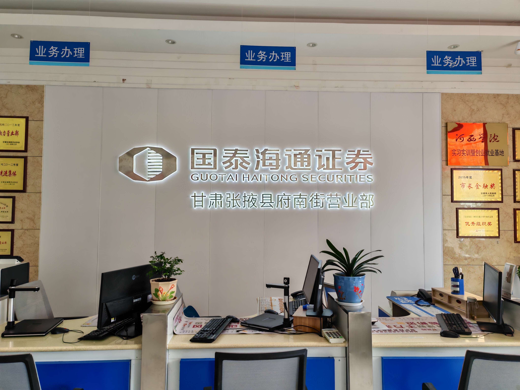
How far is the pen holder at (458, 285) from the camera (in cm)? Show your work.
Endpoints: (457, 278), (457, 294)
Real size ≈ 13.0 cm
Apparent size = 294 - 278 = 16 px
Focal length ≈ 410 px
Distance from the camera = focal length × real size / apparent size = 410 × 13.0 / 16 = 333.1 cm
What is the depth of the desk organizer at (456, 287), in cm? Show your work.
Endpoints: (457, 278), (457, 294)
Real size ≈ 13.0 cm
Apparent size = 294 - 278 = 16 px
Distance from the camera = focal length × real size / apparent size = 410 × 13.0 / 16 = 333.1 cm
